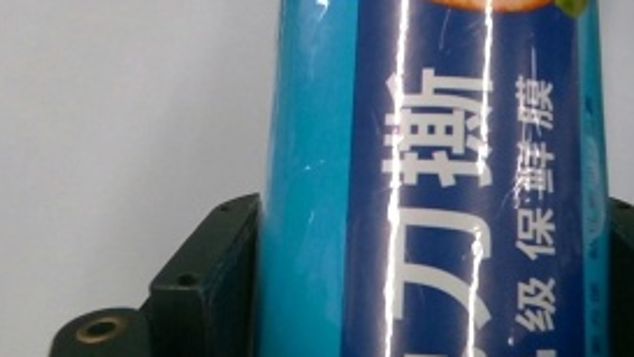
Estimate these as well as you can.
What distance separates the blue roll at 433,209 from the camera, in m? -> Looks like 0.066 metres.
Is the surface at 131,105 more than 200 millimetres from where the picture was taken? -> yes
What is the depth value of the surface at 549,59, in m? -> About 0.071 metres.
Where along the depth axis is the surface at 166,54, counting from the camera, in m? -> Around 0.333 metres.
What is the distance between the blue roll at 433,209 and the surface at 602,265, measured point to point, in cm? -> Approximately 2.9 centimetres.
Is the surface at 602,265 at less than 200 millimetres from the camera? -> yes
